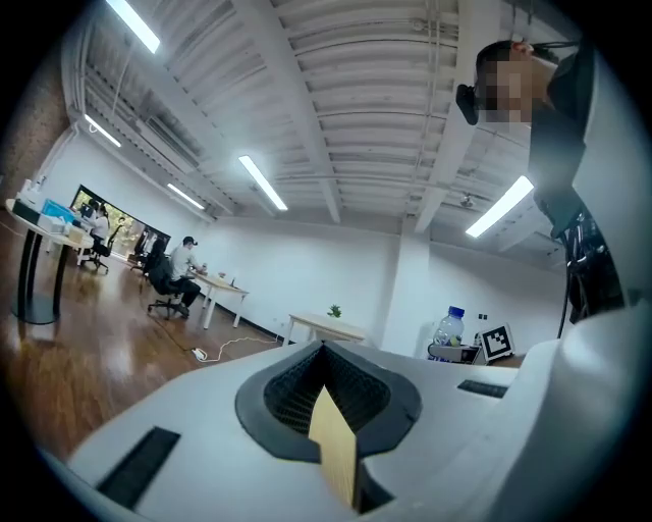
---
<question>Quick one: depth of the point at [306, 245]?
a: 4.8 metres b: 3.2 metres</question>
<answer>b</answer>
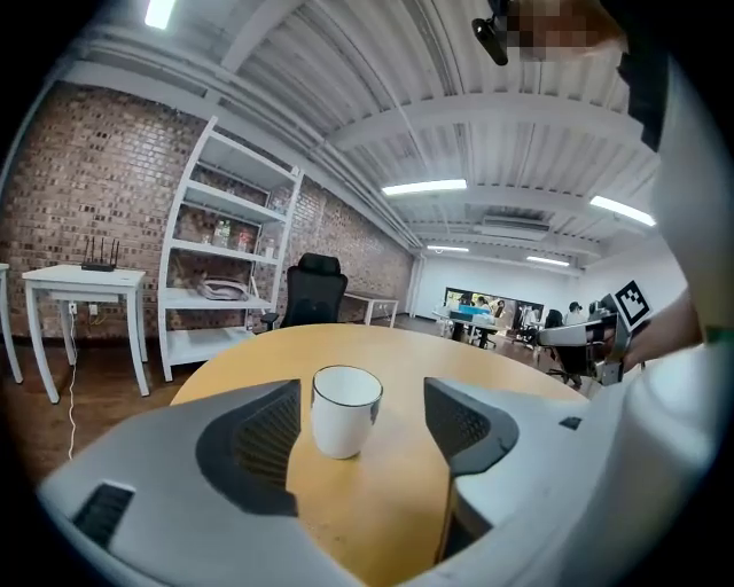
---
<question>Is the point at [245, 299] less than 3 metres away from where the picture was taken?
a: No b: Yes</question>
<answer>b</answer>
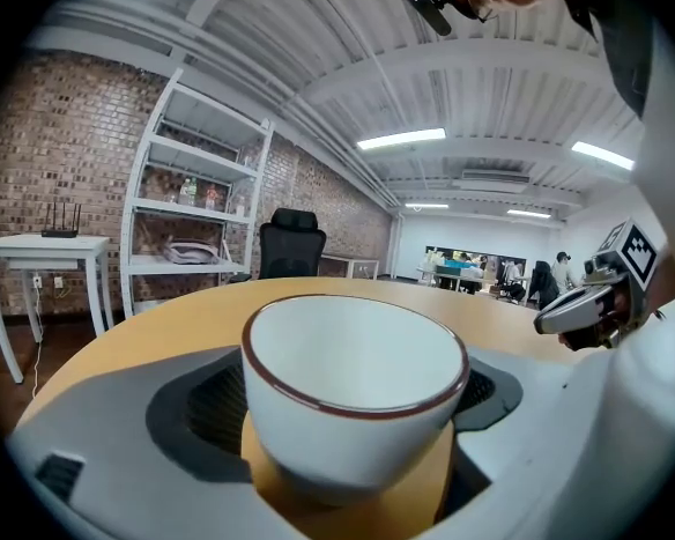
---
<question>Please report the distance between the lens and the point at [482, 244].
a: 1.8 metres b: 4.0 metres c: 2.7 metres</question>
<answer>b</answer>
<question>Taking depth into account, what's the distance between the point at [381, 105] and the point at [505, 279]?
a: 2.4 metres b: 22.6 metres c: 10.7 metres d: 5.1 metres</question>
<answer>d</answer>
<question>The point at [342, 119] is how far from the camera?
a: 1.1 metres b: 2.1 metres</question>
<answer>b</answer>
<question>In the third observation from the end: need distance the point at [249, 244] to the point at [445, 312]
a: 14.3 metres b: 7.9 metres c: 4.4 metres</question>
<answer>c</answer>
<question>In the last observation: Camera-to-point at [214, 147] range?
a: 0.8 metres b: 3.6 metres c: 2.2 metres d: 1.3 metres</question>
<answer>d</answer>
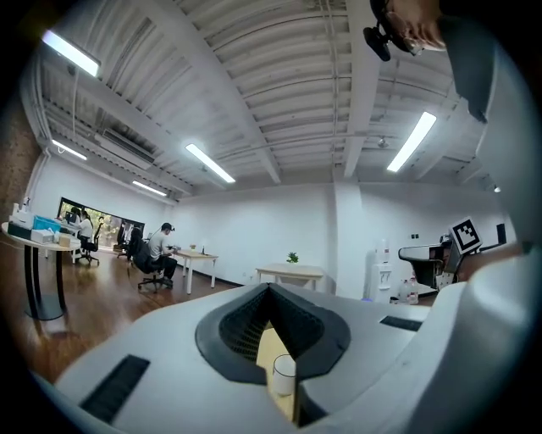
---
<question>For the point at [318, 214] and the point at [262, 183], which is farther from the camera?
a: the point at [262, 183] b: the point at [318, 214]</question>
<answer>a</answer>
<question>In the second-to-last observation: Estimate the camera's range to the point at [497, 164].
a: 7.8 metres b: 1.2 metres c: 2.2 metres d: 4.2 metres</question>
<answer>c</answer>
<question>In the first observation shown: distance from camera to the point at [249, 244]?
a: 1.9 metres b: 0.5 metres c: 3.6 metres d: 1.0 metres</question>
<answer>c</answer>
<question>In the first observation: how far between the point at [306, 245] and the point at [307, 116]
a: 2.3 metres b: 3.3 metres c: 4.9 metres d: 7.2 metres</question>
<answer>a</answer>
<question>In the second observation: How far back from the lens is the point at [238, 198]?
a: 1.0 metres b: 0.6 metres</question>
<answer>a</answer>
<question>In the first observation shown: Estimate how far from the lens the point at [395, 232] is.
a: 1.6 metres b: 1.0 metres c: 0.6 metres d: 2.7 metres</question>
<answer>d</answer>
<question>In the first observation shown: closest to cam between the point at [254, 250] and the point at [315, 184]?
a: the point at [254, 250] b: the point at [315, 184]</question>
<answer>b</answer>
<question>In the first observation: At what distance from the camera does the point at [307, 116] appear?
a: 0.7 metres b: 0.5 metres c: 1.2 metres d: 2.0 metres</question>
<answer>c</answer>
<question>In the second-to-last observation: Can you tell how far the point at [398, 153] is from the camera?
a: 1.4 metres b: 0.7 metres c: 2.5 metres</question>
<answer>c</answer>
